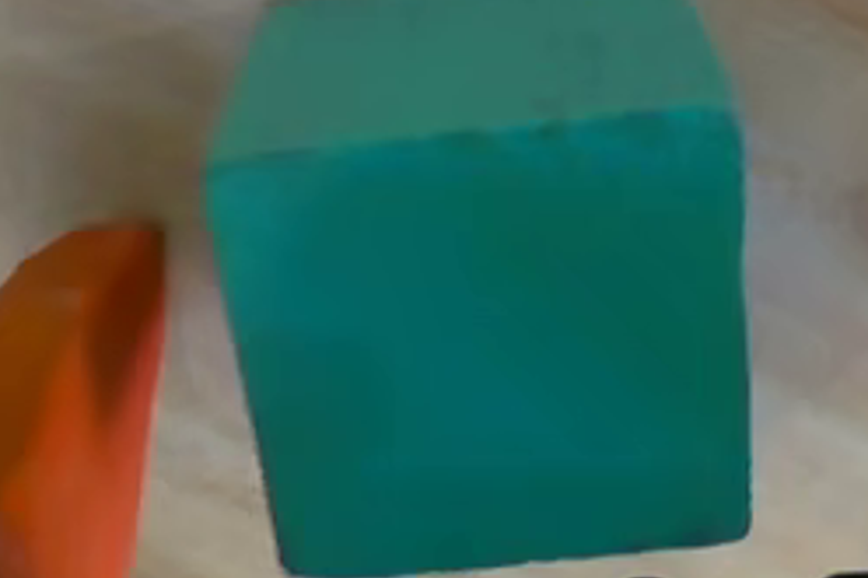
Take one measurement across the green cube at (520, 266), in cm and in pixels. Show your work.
True size: about 3.9 cm
Opposite edges: (226, 298), (745, 243)
Size in the image = sqrt((745 - 226)^2 + (298 - 243)^2) = 522 px
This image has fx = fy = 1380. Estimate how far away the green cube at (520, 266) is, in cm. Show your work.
Depth = focal length * true size / size in the image = 1380 * 3.9 / 522 = 10.3 cm
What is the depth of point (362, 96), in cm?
10.9
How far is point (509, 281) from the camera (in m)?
0.105
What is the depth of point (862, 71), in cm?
14.1
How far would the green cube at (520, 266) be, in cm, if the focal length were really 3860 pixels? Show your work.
Depth = focal length * true size / size in the image = 3860 * 3.9 / 522 = 28.8 cm
